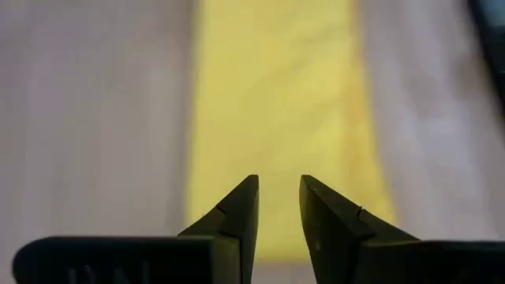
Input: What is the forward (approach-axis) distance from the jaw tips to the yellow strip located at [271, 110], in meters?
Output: 0.118
